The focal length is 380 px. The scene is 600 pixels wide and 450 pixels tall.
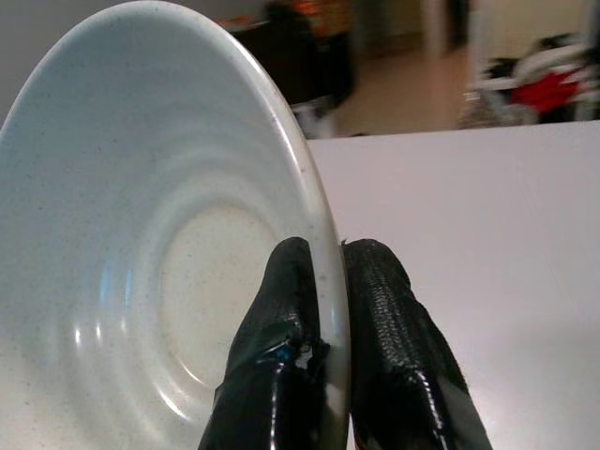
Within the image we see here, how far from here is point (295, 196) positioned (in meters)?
0.071

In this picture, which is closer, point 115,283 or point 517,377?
point 115,283

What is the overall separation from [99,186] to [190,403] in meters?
0.089

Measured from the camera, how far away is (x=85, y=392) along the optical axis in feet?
0.491

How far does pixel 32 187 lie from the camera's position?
0.148 m

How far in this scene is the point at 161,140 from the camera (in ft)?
0.434

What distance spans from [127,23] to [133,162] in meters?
0.053

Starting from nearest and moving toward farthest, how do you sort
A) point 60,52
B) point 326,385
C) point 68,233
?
point 326,385
point 60,52
point 68,233

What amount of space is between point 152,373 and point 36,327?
0.170 feet

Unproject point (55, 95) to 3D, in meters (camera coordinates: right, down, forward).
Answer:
(-0.083, -0.044, 0.131)

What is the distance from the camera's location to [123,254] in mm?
154

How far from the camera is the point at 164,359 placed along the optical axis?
14.5 cm

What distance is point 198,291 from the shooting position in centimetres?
13.8

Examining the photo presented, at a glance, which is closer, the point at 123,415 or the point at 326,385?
the point at 326,385

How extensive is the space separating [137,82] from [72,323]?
0.101 metres

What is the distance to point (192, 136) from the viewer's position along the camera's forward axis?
12.5 centimetres

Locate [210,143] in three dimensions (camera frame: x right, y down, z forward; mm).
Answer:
(-28, -25, 122)

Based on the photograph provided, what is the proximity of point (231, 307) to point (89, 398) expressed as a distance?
0.075 meters

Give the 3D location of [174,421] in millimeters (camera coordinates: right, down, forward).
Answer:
(-44, 71, 136)

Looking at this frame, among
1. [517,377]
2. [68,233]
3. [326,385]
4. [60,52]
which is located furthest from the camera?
[517,377]

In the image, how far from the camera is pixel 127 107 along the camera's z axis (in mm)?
129

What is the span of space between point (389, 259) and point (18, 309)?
154mm

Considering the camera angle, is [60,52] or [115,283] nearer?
[60,52]
